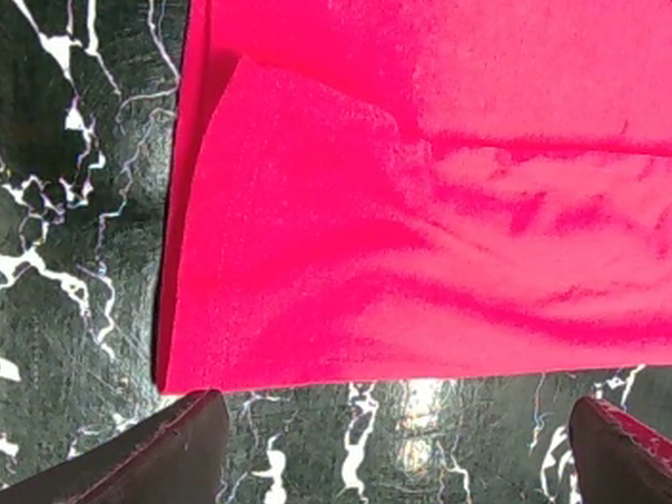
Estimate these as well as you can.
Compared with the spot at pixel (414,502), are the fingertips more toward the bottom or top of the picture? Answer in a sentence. The fingertips are nearer the top of the picture than the spot at pixel (414,502).
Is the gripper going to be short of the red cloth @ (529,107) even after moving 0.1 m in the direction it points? yes
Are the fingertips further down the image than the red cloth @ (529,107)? Yes.
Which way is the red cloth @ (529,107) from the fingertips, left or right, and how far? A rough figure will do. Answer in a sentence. The left/right gap between the gripper fingers and the red cloth @ (529,107) measures 0.05 m right.
